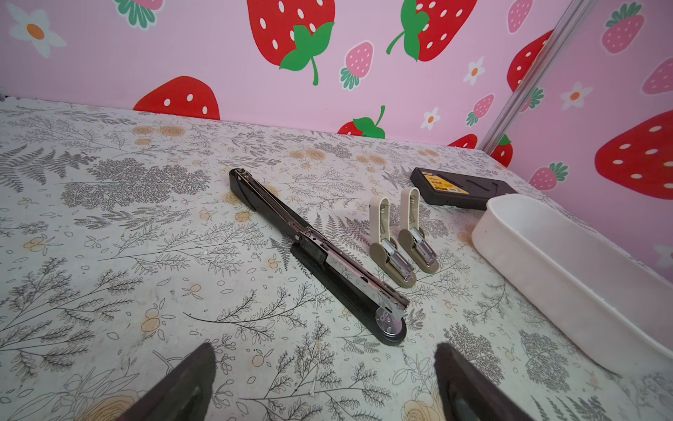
Comparing the yellow label at (x=440, y=185) with the long black stapler at (x=375, y=303), the fingertips are nearer to the long black stapler.
Horizontally, the glossy white plastic tub at (x=578, y=300) is offset from the gripper to the right.
